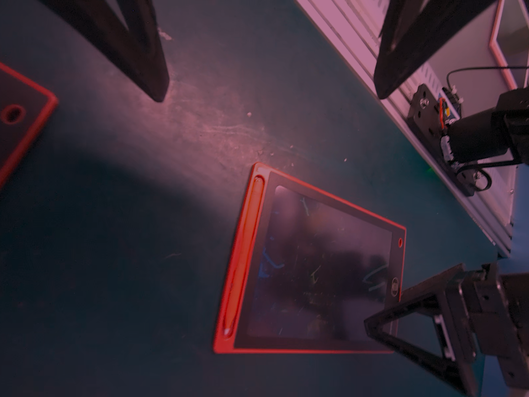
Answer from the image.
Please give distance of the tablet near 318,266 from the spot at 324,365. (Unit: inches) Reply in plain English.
The distance of the tablet near 318,266 from the spot at 324,365 is about 3.6 inches.
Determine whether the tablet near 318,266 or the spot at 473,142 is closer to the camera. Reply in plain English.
Between the tablet near 318,266 and the spot at 473,142, the lens is nearest to the tablet near 318,266.
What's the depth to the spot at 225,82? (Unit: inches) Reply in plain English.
The estimated depth of the spot at 225,82 from the camera is 7.5 inches.
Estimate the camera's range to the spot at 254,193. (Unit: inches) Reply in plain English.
As far as I can tell, the spot at 254,193 is 7.6 inches from the camera.
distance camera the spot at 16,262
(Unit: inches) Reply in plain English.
Along the camera's viewing axis, the spot at 16,262 is 5.0 inches out.
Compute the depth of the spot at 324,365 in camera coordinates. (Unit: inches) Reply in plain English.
The camera is separated from the spot at 324,365 by 8.2 inches.
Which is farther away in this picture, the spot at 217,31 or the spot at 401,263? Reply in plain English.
Of the spot at 217,31 and the spot at 401,263, the one sitting further away is the spot at 401,263.
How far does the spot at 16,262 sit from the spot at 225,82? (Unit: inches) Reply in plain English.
Measured point to point, the spot at 225,82 and the spot at 16,262 are 6.8 inches apart.
